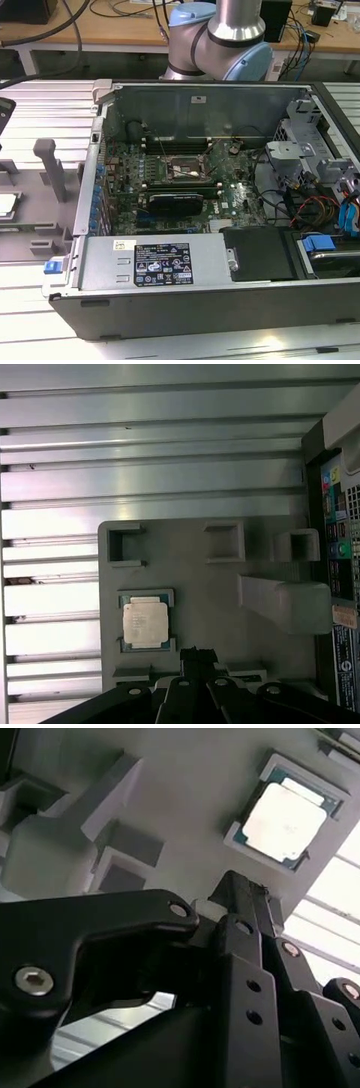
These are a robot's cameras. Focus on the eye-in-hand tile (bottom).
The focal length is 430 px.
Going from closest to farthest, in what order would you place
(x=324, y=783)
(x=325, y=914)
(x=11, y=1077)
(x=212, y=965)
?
(x=11, y=1077)
(x=212, y=965)
(x=324, y=783)
(x=325, y=914)

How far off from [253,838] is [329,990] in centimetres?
17.6

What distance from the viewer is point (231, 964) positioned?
9.7 centimetres

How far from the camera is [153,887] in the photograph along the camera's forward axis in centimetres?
31.9

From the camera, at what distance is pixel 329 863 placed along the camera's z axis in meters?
0.296

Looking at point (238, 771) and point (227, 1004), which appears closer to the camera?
point (227, 1004)

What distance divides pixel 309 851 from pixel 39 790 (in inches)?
7.15

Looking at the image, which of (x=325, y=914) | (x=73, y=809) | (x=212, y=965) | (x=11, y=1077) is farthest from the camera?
(x=325, y=914)

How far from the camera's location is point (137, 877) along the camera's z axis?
0.313 meters

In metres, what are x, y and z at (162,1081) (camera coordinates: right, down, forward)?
(-0.003, 0.028, 0.068)

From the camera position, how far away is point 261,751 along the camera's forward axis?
10.35 inches

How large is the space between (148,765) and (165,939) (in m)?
0.192

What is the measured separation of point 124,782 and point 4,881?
4.33 inches

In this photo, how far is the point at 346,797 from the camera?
26.0 cm

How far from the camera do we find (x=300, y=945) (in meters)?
0.341

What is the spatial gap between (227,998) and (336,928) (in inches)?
10.67

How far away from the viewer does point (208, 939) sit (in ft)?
0.393

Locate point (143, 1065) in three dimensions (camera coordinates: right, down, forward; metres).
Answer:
(-0.006, 0.026, 0.070)

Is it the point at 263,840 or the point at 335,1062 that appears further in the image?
the point at 263,840

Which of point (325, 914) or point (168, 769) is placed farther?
point (325, 914)

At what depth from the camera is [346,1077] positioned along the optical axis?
7.4 cm

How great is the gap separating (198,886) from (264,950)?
0.615 feet

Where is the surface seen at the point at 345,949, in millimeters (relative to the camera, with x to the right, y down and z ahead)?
(134, 33, 339)
